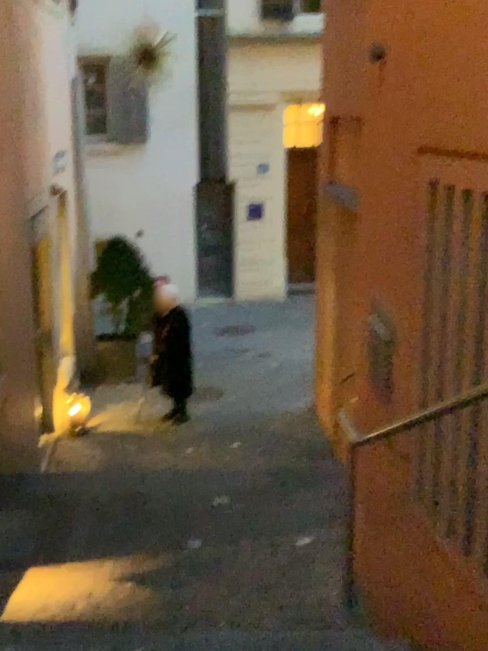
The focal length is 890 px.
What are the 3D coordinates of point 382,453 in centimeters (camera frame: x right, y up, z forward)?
(54, -50, 357)

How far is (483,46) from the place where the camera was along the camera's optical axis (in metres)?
2.51

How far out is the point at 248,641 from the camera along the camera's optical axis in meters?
3.11

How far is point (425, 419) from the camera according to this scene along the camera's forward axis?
311 cm

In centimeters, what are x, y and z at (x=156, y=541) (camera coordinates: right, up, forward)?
(-47, -115, 481)

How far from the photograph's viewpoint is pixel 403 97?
3.15 meters

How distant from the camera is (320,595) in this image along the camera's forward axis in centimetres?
413

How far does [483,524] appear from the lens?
2678 millimetres

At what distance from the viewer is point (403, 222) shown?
3170 millimetres

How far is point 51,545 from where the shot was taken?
4.73 m

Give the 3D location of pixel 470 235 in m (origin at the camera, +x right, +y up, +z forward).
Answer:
(0.67, 0.27, 2.67)

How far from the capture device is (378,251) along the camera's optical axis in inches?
140
